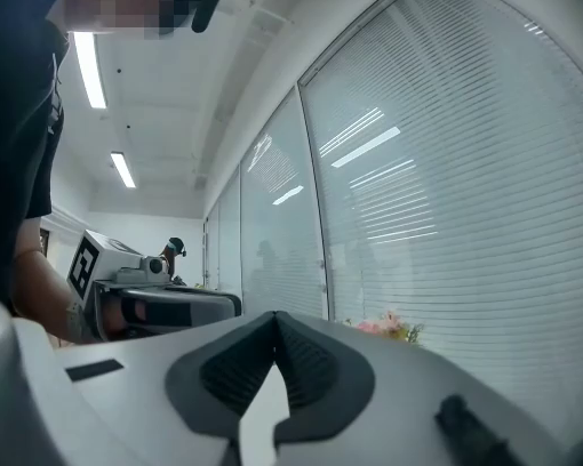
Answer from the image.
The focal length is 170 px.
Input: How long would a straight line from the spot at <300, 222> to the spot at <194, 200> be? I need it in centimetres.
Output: 415 cm
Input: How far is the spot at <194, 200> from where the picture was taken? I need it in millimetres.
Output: 4083 mm
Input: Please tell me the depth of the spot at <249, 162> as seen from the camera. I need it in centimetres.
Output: 158 cm
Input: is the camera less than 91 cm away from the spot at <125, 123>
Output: no
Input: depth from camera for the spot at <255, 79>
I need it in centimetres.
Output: 162 cm
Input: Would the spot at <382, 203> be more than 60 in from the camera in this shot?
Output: no
